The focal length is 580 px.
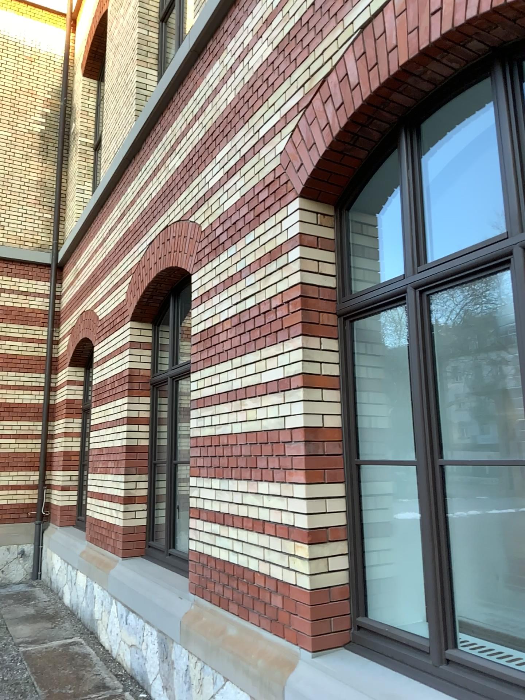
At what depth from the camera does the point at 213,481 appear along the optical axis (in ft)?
12.7

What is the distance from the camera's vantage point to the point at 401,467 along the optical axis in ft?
10.6

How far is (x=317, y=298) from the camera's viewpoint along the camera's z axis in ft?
10.2

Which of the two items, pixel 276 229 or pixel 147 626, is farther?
pixel 147 626

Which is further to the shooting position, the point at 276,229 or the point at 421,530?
the point at 276,229

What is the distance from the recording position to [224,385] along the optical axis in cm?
381

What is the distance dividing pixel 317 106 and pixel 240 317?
1321 millimetres

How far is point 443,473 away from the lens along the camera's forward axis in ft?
8.34

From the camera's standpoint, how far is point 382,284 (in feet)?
9.89

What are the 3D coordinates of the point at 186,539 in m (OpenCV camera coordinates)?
(-0.56, 1.46, 4.32)

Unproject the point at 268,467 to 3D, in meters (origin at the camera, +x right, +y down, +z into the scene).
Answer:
(0.04, 0.70, 3.24)

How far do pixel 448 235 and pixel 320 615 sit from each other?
7.58 feet

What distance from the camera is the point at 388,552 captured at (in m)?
3.16

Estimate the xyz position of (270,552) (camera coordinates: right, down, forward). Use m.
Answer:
(0.05, 1.14, 3.16)

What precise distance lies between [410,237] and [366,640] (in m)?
2.07

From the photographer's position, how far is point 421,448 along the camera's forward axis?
2.52 m

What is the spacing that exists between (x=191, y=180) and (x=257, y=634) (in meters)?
3.36

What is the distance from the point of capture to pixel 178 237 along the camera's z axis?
16.3 feet

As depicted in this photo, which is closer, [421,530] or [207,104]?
[421,530]

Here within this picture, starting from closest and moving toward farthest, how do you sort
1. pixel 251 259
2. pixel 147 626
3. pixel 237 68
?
pixel 251 259, pixel 237 68, pixel 147 626

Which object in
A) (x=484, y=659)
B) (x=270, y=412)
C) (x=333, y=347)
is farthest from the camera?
(x=270, y=412)

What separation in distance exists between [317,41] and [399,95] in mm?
736

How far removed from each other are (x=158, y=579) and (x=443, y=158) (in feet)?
12.4
